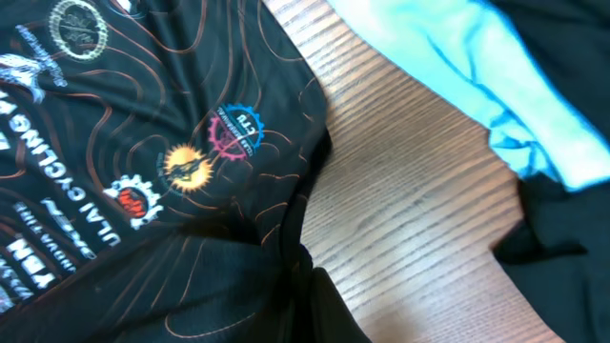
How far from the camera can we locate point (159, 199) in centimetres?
24.8

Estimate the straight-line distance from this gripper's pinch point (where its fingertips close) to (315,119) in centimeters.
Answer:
14.4

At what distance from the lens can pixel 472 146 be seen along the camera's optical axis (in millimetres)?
216

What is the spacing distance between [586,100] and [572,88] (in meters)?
0.012

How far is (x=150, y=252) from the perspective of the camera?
10.33 inches

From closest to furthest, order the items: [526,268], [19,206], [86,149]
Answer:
[526,268]
[86,149]
[19,206]

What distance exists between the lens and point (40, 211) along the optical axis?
0.263 m

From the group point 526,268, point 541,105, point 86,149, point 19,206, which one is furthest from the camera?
point 19,206

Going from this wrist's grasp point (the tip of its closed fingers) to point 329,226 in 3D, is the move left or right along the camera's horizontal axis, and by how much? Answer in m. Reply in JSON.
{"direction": "right", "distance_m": 0.021}

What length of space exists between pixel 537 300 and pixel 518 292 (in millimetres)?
16

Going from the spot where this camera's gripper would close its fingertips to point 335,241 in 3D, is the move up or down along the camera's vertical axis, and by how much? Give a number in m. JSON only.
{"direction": "down", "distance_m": 0.021}

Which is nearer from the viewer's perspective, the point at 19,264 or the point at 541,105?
the point at 541,105

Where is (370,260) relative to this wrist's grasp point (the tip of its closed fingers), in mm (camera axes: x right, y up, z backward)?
(54, -37, -151)

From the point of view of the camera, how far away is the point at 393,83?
0.691 ft

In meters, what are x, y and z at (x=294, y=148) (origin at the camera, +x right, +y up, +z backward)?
(-0.006, 0.016, -0.225)

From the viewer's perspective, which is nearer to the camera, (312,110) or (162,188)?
(312,110)

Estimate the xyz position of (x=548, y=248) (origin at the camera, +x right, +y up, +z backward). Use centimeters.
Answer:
(17.0, -5.4, -21.1)

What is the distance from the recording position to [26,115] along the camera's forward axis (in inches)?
9.52

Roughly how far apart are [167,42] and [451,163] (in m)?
0.218

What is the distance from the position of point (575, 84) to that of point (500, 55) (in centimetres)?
4.5

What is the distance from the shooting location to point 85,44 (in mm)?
223

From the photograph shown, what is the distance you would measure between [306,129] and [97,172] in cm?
17.3

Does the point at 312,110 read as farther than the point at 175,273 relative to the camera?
No

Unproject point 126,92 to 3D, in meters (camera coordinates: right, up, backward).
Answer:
(-0.131, 0.058, -0.228)

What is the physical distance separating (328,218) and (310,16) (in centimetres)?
14.5

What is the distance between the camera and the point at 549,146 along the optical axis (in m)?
0.195

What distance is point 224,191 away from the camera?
241 mm
